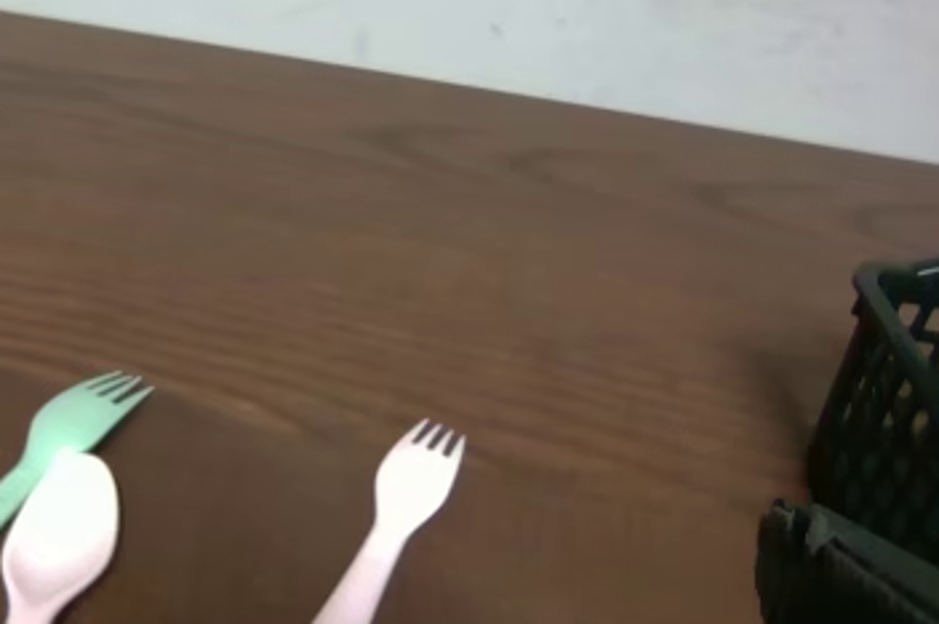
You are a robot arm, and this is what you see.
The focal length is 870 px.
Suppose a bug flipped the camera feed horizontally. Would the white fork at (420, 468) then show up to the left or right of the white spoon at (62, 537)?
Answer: left
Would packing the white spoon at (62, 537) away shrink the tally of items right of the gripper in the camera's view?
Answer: no
